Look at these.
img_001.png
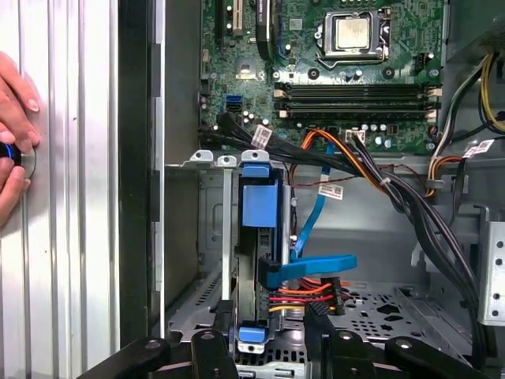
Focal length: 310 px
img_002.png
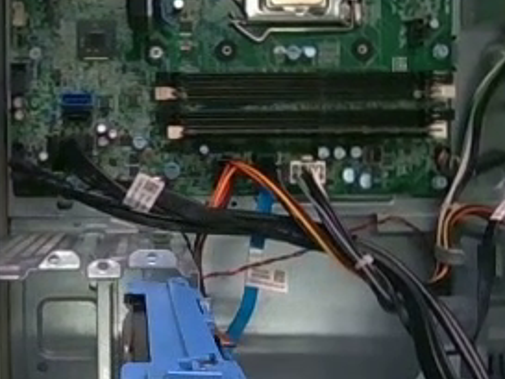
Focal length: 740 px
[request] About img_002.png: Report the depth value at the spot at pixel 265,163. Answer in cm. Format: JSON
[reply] {"estimate_cm": 41.0}
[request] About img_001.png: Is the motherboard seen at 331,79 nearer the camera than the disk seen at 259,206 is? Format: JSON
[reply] {"estimate": false}
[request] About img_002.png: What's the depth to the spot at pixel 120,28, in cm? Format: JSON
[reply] {"estimate_cm": 40.3}
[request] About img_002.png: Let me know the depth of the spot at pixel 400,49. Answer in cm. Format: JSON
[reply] {"estimate_cm": 42.7}
